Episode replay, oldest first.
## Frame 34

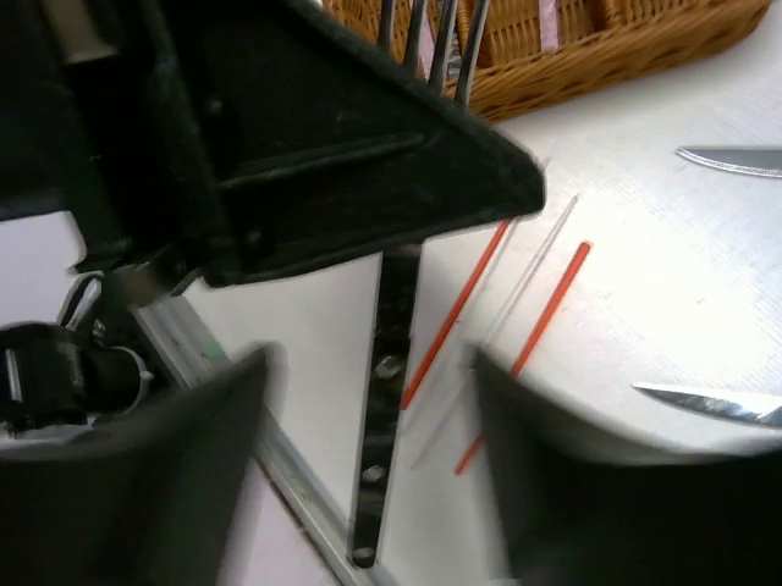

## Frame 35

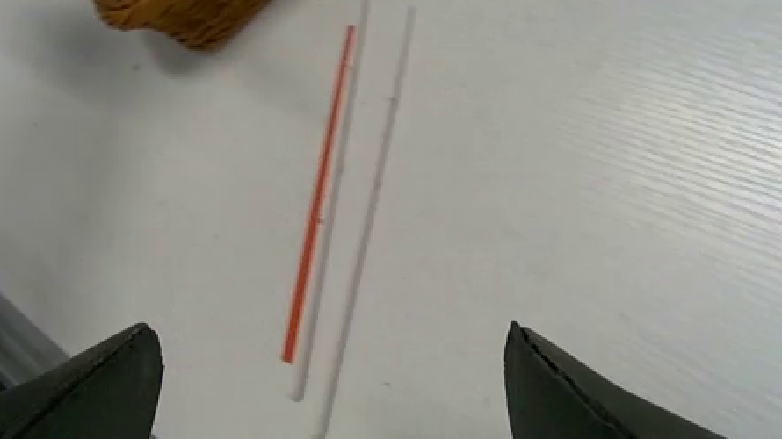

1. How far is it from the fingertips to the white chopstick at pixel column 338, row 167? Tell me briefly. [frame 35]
Estimated at 239 millimeters.
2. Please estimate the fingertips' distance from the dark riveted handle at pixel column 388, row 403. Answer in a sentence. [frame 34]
The gap is 19 millimeters.
